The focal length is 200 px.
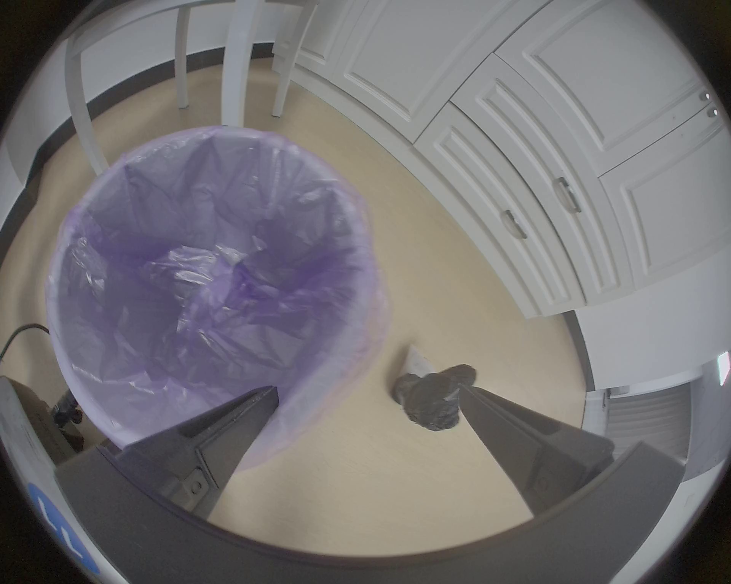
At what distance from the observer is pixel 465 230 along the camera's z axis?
0.639m

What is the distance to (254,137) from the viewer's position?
0.118 meters

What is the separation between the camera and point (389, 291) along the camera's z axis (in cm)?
42.6

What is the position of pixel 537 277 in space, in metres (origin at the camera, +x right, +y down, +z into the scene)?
(0.592, -0.052, 0.545)

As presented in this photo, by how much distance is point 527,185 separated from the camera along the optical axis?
0.404 m

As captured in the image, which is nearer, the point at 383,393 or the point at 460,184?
the point at 383,393

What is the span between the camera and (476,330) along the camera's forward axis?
1.704 ft

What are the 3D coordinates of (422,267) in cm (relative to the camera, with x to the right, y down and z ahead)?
(14.5, -6.4, 49.4)

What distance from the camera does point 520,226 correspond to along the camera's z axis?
491 mm

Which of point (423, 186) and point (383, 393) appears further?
point (423, 186)

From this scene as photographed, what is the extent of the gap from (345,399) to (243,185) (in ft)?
1.128

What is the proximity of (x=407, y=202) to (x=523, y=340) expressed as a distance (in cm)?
68.8

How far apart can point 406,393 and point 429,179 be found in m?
0.638

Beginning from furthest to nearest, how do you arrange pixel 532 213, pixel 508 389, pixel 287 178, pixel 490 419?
pixel 508 389
pixel 532 213
pixel 287 178
pixel 490 419

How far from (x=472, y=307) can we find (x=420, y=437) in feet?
1.242

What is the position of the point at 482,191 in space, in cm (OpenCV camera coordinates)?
(35.4, -30.5, 50.5)

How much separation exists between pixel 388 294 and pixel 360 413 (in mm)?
246

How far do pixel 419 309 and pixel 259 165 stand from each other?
0.406 metres

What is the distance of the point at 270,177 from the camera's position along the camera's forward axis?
142mm

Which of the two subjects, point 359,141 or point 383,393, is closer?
point 383,393

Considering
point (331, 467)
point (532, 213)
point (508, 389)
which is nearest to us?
point (331, 467)

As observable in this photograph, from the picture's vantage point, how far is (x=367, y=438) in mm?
314

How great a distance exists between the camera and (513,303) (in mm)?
669
